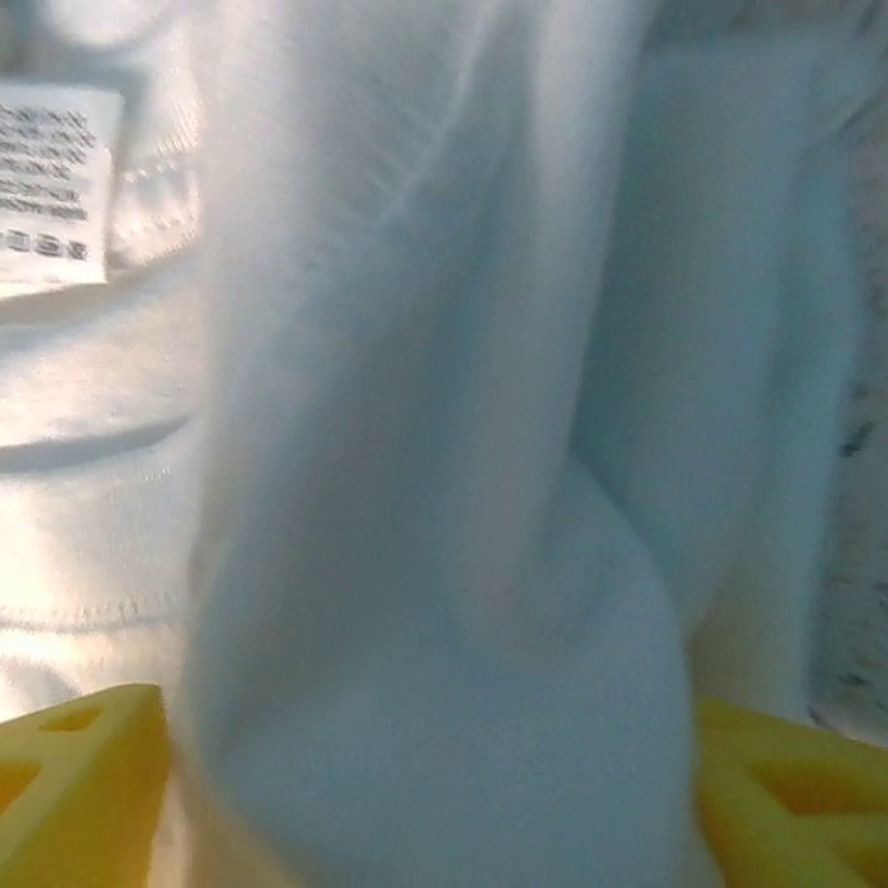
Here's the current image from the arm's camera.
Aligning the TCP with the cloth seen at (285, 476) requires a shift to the left.
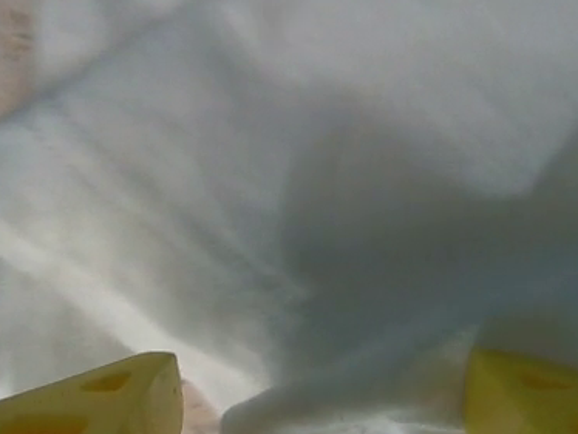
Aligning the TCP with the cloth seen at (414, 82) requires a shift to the right.
